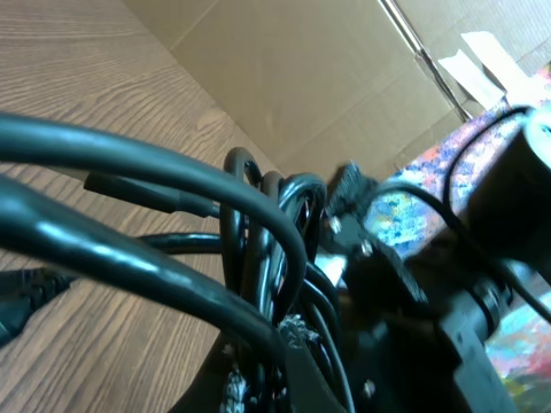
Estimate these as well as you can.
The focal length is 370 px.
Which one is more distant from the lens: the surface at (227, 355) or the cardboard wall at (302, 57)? the cardboard wall at (302, 57)
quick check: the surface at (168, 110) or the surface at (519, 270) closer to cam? the surface at (519, 270)
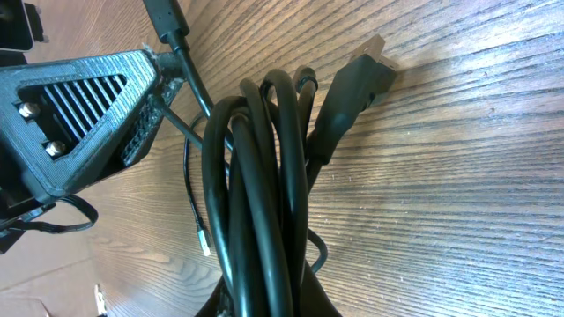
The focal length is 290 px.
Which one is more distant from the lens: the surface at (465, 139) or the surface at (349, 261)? the surface at (349, 261)
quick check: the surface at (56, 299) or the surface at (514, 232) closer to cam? the surface at (514, 232)
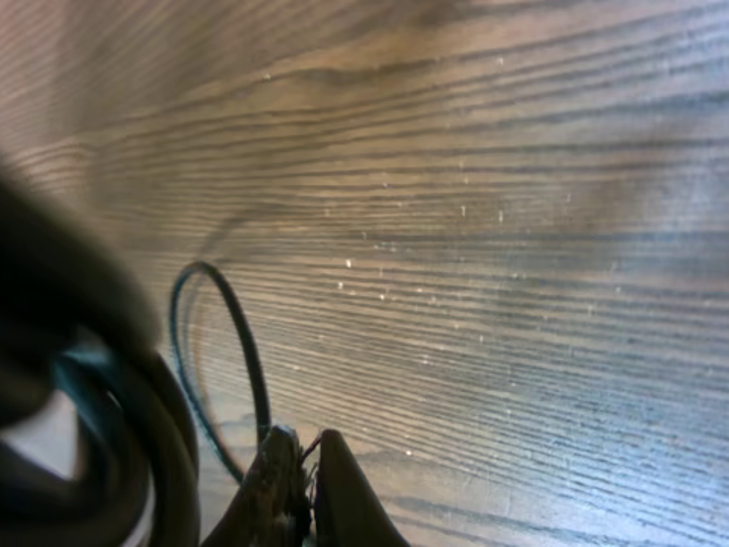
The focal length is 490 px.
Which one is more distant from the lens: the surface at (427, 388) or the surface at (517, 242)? the surface at (427, 388)
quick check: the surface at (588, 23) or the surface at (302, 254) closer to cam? the surface at (588, 23)
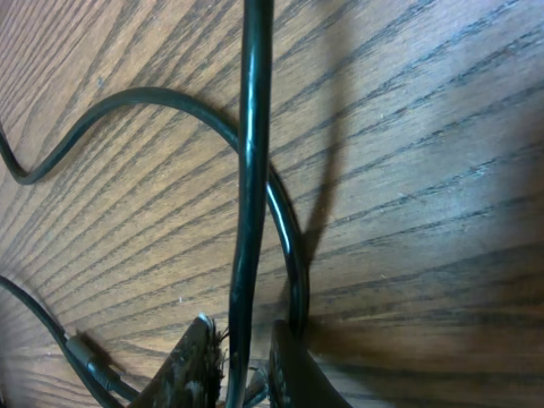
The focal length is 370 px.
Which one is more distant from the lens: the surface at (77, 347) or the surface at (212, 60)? the surface at (77, 347)
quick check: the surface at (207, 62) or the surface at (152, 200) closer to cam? the surface at (207, 62)
